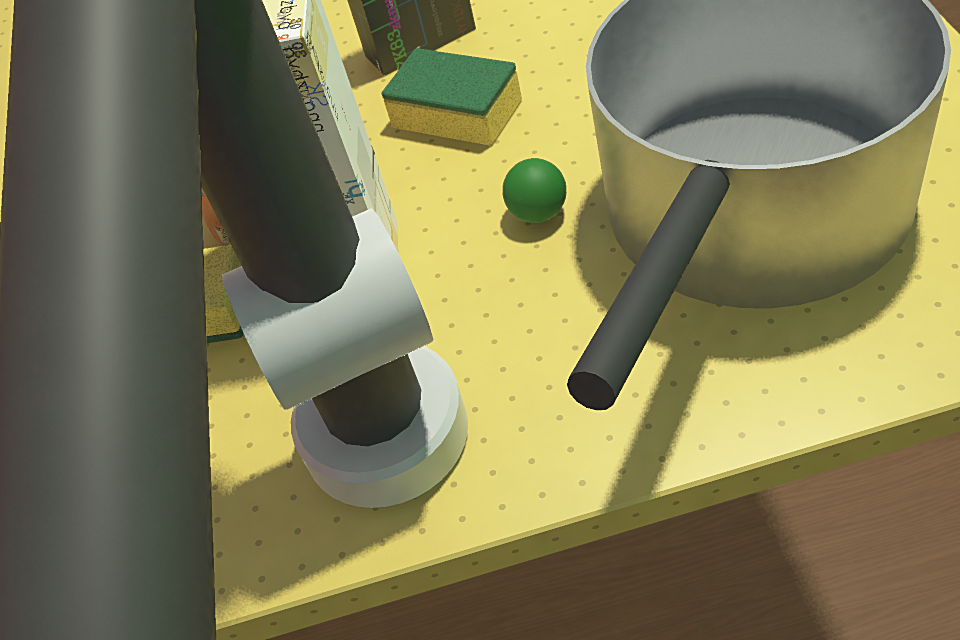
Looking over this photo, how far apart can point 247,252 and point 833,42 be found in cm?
42.0

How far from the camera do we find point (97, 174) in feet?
0.942

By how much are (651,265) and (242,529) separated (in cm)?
27.8

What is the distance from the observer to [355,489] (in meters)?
0.558

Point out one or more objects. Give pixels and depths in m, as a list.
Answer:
- ball [534,190]: 0.663 m

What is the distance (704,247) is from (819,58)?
193mm

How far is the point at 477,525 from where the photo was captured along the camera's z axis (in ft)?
1.827

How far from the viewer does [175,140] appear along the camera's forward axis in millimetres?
309

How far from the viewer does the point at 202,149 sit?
0.434 meters

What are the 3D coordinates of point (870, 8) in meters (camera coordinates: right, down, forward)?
(0.240, -0.192, 0.634)

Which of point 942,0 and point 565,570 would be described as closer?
point 565,570

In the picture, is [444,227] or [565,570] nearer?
[444,227]

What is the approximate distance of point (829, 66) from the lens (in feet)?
2.249

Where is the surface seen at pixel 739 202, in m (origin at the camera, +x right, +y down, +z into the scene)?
(0.138, -0.063, 0.549)

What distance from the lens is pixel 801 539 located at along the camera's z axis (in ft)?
4.876

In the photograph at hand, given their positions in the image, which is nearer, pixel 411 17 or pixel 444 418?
pixel 444 418

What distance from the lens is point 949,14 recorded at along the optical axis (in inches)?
85.16

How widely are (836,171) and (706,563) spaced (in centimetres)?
106.1
